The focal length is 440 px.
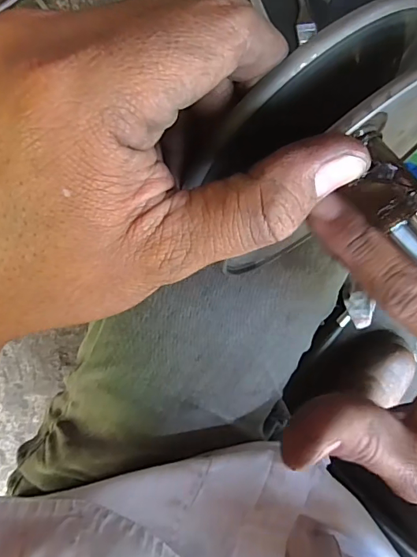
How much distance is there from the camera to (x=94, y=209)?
10.5 centimetres

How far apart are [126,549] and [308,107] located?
219 mm

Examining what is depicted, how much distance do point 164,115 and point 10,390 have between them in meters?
0.715

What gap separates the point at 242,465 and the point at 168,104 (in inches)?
10.69

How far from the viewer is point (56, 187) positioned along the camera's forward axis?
3.94 inches

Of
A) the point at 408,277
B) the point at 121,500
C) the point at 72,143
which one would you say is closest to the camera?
the point at 72,143

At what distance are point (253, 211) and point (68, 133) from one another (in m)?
0.048

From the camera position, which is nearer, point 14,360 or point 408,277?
point 408,277

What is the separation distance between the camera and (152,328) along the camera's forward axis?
0.959 ft

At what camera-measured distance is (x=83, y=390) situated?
0.346m

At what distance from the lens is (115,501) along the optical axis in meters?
0.286

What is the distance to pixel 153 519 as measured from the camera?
29.1cm

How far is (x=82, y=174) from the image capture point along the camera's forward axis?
99 mm

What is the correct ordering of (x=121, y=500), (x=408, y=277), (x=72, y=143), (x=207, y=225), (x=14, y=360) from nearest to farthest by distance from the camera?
(x=72, y=143) < (x=207, y=225) < (x=408, y=277) < (x=121, y=500) < (x=14, y=360)

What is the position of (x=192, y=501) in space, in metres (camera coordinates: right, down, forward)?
(-0.009, 0.138, 0.299)

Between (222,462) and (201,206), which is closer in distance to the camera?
(201,206)

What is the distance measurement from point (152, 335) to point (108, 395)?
2.56 inches

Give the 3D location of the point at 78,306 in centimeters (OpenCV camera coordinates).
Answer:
(-3.7, 0.7, 13.0)

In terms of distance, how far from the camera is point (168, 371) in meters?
0.300

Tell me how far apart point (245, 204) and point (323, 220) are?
0.054 meters

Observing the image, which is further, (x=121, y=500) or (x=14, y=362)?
(x=14, y=362)

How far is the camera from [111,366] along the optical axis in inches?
12.49

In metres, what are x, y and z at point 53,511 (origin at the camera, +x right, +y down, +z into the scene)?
(-0.076, 0.113, 0.242)
